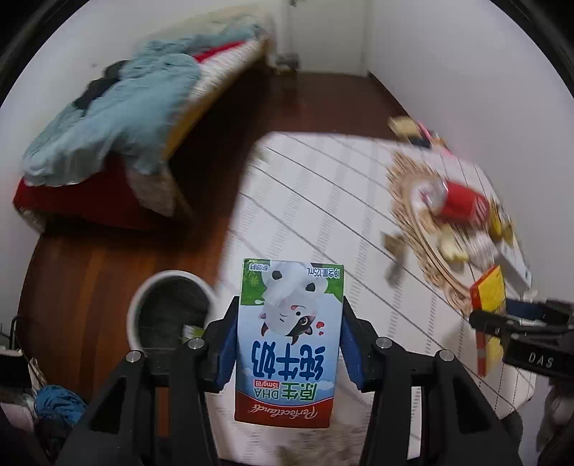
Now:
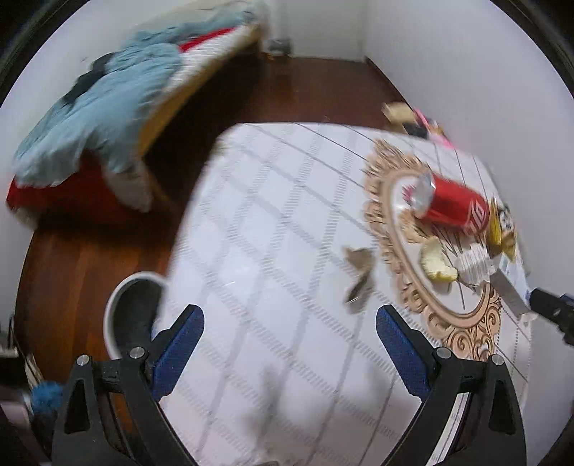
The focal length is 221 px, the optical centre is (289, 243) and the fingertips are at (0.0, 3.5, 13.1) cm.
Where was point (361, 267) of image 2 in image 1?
[394, 253]
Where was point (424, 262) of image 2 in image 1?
[441, 247]
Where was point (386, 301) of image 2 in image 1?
[416, 279]
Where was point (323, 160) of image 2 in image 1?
[353, 167]
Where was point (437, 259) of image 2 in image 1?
[452, 245]
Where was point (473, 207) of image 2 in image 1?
[476, 204]
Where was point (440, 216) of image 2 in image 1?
[451, 212]
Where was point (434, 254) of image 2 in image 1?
[448, 241]
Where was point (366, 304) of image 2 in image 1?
[401, 281]
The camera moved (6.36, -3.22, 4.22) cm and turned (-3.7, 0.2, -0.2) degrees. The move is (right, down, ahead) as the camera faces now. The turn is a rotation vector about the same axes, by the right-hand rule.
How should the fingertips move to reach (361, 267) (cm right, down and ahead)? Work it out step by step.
In image 1: (394, 253)
Lens distortion: too large to triangulate
Depth: about 23.7 cm
Right of the camera: about 8.1 cm
Down from the camera: about 2.8 cm
Offset = (right, down, depth) - fingertips = (8.1, 2.8, 23.7) - (0.0, 3.5, 13.1) = (8.1, -0.7, 10.6) cm
Between the fingers? no
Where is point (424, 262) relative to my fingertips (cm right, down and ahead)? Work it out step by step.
In image 1: (441, 247)
Lens distortion: large, but it has little effect on this depth
Corrected for the turn = (441, 247) rotated by (3.7, -0.2, 0.2) degrees = (440, 233)
Shift in y = 233 - 262 = -29 px
Pixels from centre = 233 - 243 = -10 px
Depth = (focal length * move down - pixels from centre * move ahead) / shift = (221 * (-3.22) - (-10) * 4.22) / (-29) = (-711.62 - (-42.2)) / (-29) = -669.42 / (-29) = 23.1 cm
Right of the camera: about 16.3 cm
Down from the camera: about 2.3 cm
Offset = (right, down, depth) - fingertips = (16.3, 2.3, 23.1) - (0.0, 3.5, 13.1) = (16.3, -1.2, 10.0) cm
Between the fingers? no
